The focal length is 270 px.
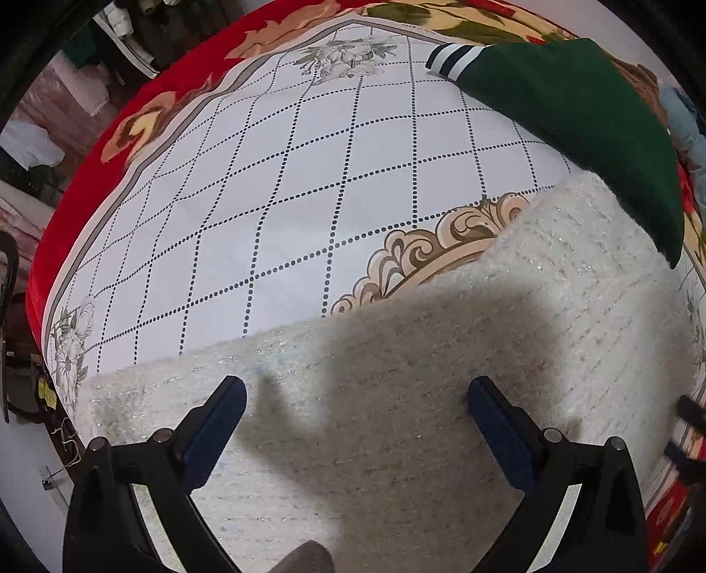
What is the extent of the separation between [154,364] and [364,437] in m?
0.15

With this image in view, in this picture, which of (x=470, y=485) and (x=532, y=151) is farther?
(x=532, y=151)

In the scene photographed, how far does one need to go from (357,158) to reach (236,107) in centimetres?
16.0

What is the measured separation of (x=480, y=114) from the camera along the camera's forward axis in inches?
7.07

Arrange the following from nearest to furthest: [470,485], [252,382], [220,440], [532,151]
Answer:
[220,440] < [470,485] < [252,382] < [532,151]

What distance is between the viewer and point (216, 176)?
185 millimetres

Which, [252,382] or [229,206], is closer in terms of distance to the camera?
[252,382]

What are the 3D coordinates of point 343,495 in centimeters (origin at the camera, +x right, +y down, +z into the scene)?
(-0.6, 10.6, 11.4)

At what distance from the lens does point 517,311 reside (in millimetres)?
126

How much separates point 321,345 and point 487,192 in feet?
0.49

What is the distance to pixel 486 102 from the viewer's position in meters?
0.18

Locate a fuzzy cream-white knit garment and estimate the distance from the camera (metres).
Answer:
(441, 375), 0.123 metres

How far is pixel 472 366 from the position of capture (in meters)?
0.12

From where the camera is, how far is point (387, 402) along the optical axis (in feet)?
0.41

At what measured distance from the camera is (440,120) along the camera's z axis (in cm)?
17.9

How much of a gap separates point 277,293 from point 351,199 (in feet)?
0.25

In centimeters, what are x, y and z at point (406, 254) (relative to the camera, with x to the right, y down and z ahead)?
(3.0, -2.5, 15.6)

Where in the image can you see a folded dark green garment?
(583, 128)

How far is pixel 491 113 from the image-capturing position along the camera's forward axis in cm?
18.0
